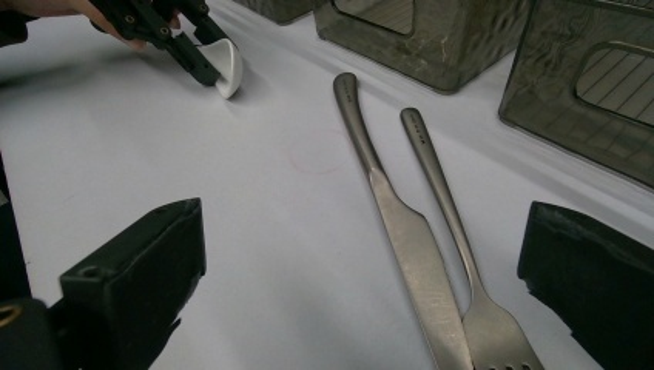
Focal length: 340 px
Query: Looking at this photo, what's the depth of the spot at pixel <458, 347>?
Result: Maybe 12.8 centimeters.
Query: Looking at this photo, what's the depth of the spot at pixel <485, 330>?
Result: Maybe 13.1 centimeters.
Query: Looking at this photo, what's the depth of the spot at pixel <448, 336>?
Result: Maybe 13.1 centimeters.
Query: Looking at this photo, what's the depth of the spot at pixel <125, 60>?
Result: Maybe 33.3 centimeters.
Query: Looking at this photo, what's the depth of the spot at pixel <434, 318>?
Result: Maybe 13.6 centimeters.
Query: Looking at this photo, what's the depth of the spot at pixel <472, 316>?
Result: Maybe 13.5 centimeters.
